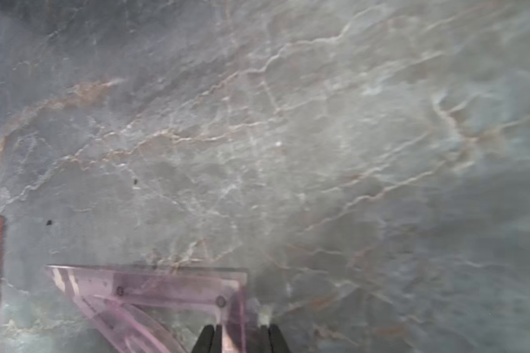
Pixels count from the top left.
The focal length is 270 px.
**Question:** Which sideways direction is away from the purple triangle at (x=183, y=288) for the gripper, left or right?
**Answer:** Right.

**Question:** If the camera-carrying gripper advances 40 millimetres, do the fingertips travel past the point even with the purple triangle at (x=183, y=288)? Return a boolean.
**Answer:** True

